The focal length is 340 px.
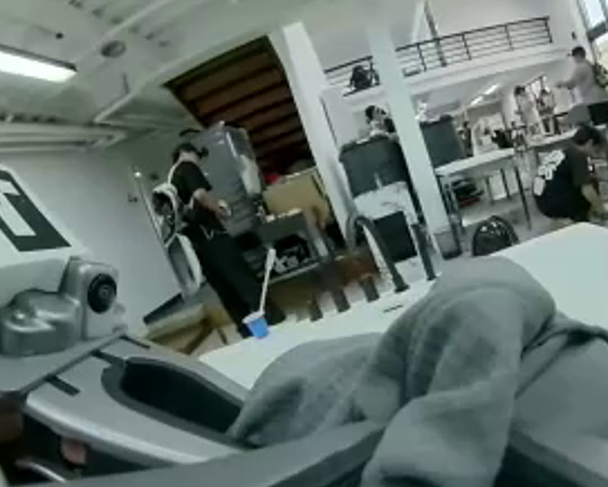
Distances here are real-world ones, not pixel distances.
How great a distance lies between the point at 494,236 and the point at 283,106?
3.327 meters

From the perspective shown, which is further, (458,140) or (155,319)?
(155,319)

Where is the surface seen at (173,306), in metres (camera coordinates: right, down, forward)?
(-1.753, 0.803, 4.756)

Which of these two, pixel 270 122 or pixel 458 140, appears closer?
pixel 458 140

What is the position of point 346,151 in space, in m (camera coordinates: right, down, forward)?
(0.391, -0.924, 3.405)

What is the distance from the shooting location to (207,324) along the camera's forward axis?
12.423ft

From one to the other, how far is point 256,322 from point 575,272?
979mm

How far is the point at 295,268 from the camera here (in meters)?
3.339

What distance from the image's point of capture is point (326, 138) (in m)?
3.824

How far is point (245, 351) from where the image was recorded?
1.160 meters

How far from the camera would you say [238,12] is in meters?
3.029

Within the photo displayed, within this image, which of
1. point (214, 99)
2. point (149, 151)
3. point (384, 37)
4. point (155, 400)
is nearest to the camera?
point (155, 400)

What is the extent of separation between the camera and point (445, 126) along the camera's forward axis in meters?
3.177

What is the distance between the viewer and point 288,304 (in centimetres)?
353.8

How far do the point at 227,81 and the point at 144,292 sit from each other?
8.741ft

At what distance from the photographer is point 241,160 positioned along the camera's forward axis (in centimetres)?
374.5

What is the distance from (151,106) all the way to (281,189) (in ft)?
7.291

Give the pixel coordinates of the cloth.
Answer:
[463,344]
